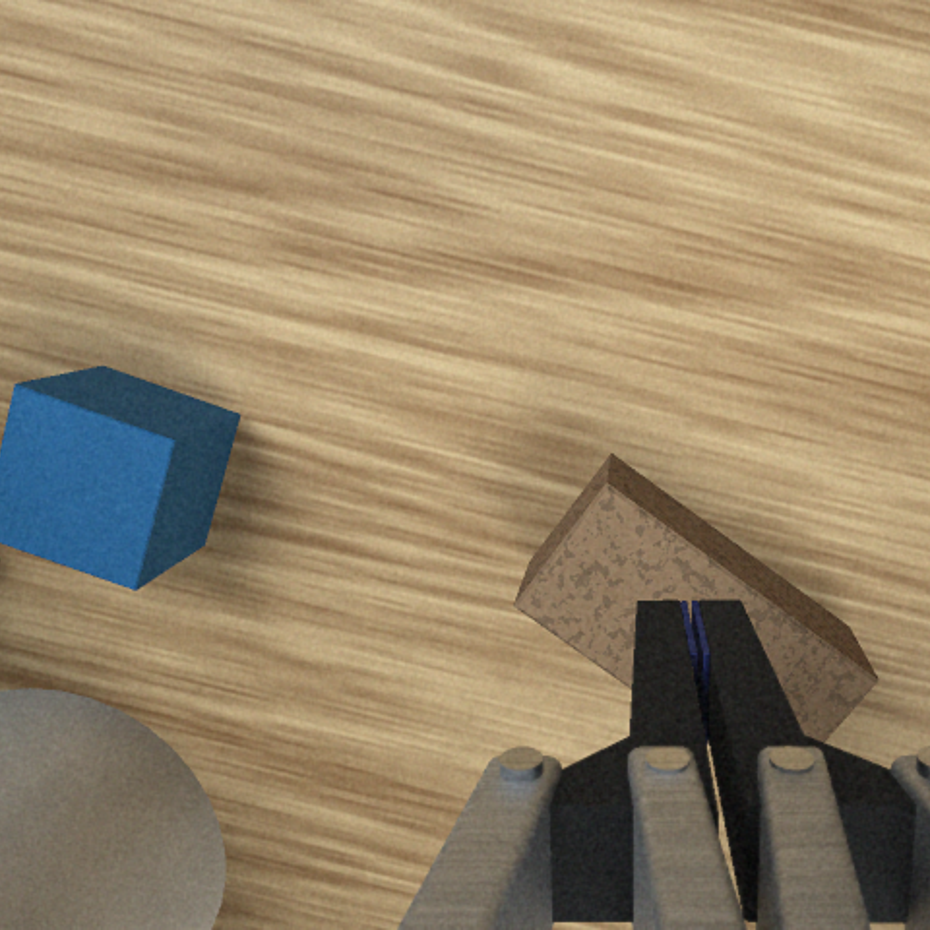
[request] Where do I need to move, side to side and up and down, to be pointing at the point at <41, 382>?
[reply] 12.9 centimetres to the left, 3.0 centimetres up
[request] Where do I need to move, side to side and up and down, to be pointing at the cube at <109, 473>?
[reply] 11.3 centimetres to the left, 1.3 centimetres up
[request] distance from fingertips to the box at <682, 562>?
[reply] Around 4.6 centimetres
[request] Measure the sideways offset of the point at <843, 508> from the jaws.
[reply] 4.2 centimetres to the right
